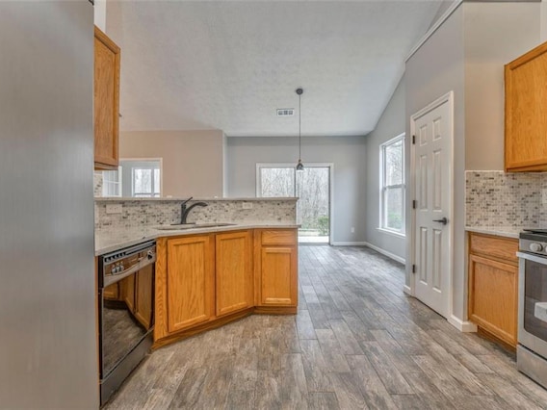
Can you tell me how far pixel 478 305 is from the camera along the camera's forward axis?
95.9 inches

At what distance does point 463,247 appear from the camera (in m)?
2.58

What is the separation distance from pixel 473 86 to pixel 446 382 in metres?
2.39

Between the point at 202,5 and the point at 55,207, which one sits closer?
the point at 55,207

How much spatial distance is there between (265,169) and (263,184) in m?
0.37

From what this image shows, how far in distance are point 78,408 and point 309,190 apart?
6.78 metres

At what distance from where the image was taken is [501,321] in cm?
220

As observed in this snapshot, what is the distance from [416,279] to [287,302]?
1573mm

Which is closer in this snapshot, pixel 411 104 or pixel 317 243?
pixel 411 104

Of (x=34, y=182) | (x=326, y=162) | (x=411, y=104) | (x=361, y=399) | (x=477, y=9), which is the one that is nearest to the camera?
(x=34, y=182)

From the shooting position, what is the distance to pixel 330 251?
6388 mm

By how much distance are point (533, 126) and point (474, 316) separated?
161cm

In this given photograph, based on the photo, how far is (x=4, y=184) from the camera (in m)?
0.55

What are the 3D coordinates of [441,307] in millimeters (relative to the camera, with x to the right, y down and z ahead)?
(1629, 994, 2823)

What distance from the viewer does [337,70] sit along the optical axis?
15.9ft

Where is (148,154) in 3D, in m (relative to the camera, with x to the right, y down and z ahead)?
(-2.85, -1.15, 6.58)

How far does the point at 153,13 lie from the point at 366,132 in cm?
501

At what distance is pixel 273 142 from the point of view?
726 cm

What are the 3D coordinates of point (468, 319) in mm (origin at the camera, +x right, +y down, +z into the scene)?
(1693, 991, 2531)

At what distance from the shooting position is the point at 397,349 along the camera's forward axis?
7.26ft

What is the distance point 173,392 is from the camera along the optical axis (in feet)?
5.66

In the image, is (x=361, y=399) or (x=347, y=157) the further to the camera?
(x=347, y=157)

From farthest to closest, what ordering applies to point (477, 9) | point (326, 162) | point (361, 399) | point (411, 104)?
point (326, 162), point (411, 104), point (477, 9), point (361, 399)
